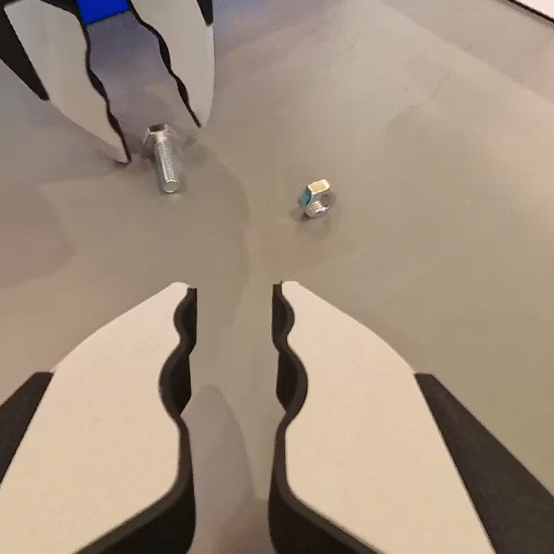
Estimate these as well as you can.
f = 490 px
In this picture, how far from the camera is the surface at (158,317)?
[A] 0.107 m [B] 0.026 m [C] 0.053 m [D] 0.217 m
[A] 0.107 m
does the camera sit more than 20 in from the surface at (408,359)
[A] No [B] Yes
[A] No
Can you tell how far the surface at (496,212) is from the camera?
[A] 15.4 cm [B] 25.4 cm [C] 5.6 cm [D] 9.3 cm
[B] 25.4 cm
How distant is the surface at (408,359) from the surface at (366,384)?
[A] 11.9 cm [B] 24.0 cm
[A] 11.9 cm
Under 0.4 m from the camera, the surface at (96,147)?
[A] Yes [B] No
[A] Yes
